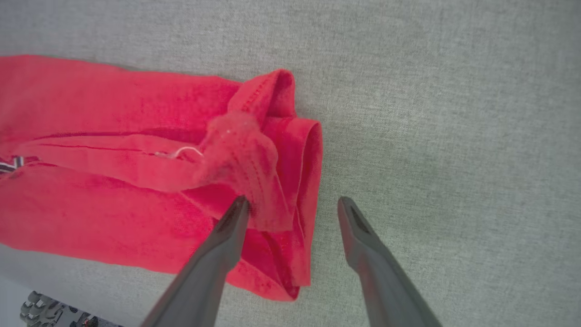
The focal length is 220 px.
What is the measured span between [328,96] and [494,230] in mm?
127

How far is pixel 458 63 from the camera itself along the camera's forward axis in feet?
0.415

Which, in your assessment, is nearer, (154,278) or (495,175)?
(495,175)

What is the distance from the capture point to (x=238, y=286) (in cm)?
14.5

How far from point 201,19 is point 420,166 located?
165 millimetres

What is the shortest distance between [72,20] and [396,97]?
23.3 cm

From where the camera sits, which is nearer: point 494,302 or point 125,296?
point 494,302

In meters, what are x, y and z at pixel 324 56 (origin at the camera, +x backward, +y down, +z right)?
(-0.135, -0.065, 0.021)

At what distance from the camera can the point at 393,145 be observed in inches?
5.20

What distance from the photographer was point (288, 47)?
13.7 cm

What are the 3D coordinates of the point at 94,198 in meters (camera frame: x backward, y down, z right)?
(-0.162, 0.026, -0.144)

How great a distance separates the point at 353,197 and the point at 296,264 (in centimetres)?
5.4

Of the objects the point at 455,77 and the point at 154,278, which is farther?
the point at 154,278

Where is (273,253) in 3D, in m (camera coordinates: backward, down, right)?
(-0.140, 0.056, -0.010)

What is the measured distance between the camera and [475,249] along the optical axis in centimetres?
13.0

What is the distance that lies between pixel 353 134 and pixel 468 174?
0.071 meters

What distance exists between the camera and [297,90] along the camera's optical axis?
0.138m

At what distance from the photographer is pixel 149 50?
14.7 cm

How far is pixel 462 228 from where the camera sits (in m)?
0.130

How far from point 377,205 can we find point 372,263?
0.069 m

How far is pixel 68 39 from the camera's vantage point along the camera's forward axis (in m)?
0.155
